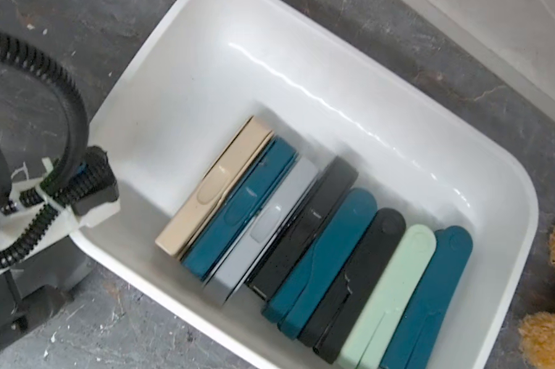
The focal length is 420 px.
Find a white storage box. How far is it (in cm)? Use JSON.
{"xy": [234, 57], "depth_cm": 39.8}
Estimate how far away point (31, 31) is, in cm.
38.6
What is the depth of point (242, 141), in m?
0.361
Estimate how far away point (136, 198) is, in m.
0.372
